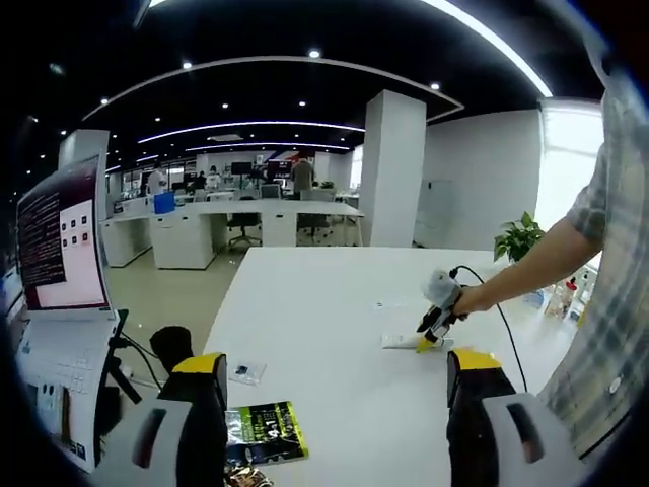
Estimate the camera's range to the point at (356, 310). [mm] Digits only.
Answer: 612
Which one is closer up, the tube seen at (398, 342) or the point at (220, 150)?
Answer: tube seen at (398, 342)
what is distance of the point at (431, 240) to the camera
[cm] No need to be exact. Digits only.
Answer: 342
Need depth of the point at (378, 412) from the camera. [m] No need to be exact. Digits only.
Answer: 0.30
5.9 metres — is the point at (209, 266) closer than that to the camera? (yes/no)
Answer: Yes
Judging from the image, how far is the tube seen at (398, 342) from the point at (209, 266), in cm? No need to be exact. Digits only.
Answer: 260
